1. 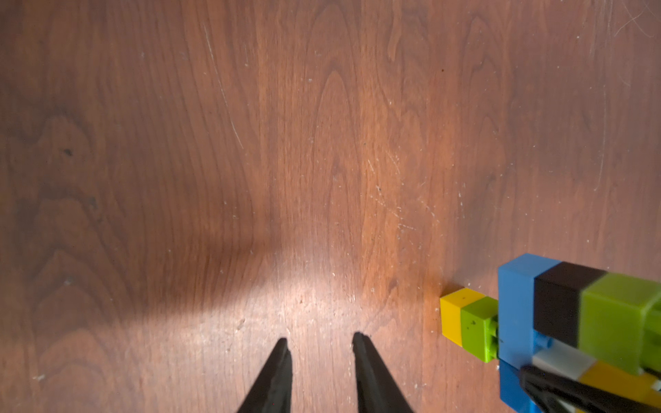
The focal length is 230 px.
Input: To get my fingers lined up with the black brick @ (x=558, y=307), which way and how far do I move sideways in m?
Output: Right: 0.128 metres.
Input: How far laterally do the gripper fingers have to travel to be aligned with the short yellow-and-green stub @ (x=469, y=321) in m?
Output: Right: 0.106 metres.
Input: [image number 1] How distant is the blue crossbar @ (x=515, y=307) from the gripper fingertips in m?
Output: Approximately 0.128 metres.
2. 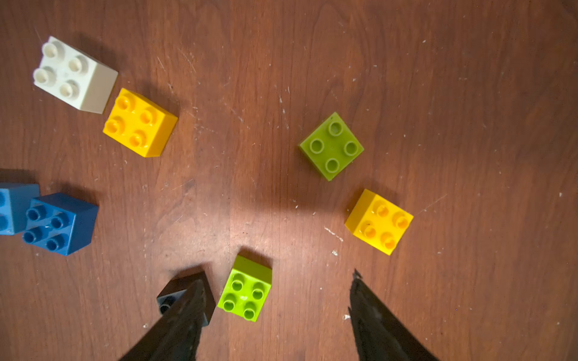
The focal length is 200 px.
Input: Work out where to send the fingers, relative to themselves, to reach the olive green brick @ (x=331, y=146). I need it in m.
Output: Right: 0.031 metres, up: 0.045 metres, forward: 0.069 metres.
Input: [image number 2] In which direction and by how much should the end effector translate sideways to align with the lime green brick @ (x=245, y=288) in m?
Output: Left: 0.028 metres.
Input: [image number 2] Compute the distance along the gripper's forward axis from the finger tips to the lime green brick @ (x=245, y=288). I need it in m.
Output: Approximately 0.036 metres.
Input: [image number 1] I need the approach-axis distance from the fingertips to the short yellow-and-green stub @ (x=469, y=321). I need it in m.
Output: Approximately 0.056 metres.
